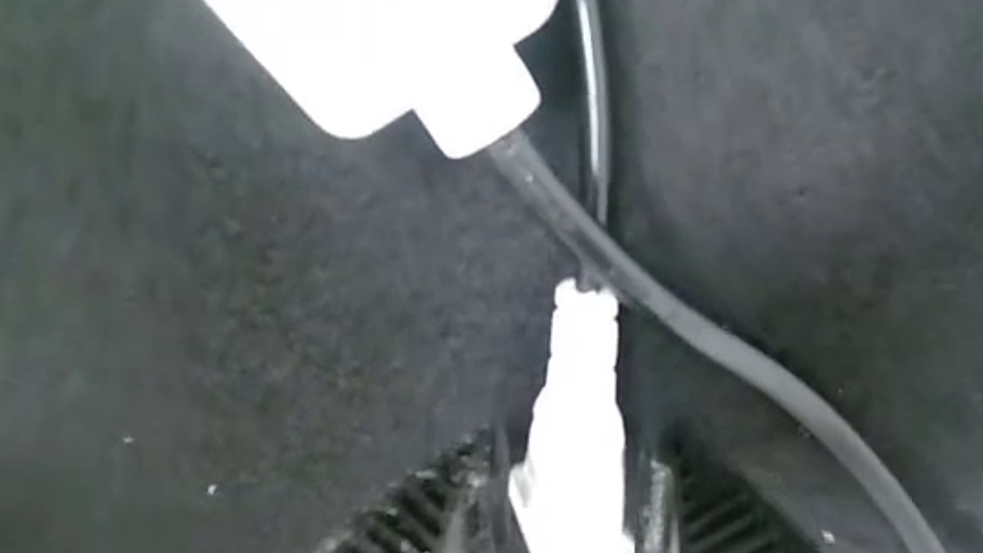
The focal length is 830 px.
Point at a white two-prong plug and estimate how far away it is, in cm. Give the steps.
Location: (579, 442)
Edges: (523, 460), (624, 453)
Size in the image = √((624 − 523)² + (460 − 453)²) = 101 px
Real size ≈ 1.5 cm
Distance = focal length × real size ÷ size in the image = 830 × 1.5 ÷ 101 = 12.3 cm
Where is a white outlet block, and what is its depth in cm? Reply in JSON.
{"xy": [358, 10], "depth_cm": 8.0}
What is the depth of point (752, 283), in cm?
11.3
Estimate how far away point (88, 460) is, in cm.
13.4
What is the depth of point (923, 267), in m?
0.11
